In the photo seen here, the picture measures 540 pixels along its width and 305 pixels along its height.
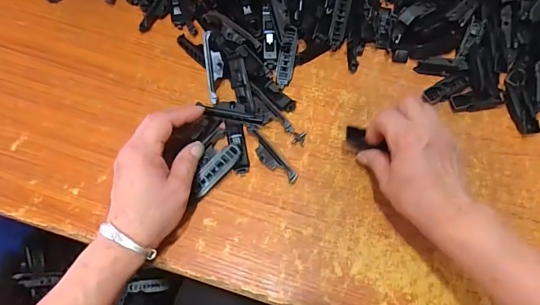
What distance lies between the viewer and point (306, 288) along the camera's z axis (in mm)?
366

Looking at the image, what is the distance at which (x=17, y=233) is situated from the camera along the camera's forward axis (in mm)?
703

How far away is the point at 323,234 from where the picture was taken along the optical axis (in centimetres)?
38.7

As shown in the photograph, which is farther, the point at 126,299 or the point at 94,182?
the point at 126,299

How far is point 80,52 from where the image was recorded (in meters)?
0.472

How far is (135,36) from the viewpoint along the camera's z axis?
19.15 inches

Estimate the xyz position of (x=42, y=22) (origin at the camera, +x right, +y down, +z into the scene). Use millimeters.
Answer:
(-286, -164, 488)

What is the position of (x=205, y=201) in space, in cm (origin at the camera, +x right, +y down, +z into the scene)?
(-6.7, 5.1, 40.2)

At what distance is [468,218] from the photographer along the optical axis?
304 mm

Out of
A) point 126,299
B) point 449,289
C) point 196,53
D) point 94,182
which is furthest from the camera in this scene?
point 126,299

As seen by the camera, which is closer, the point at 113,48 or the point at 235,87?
the point at 235,87

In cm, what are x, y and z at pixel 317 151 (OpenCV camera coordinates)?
(5.4, -0.1, 42.5)

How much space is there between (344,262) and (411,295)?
69 millimetres

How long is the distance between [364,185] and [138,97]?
0.279 metres

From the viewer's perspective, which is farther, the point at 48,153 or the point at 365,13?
the point at 365,13

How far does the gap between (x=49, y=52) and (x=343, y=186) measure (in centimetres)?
38.5

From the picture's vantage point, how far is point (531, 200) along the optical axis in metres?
0.400

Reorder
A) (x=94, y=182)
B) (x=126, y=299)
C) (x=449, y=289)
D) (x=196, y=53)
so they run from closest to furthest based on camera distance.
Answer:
(x=449, y=289) → (x=94, y=182) → (x=196, y=53) → (x=126, y=299)

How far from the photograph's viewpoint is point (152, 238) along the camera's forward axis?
337 mm

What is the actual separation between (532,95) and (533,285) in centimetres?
25.7

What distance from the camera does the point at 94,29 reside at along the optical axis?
0.490 metres

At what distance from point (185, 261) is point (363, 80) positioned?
0.953ft

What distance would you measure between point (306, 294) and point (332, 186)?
0.371ft
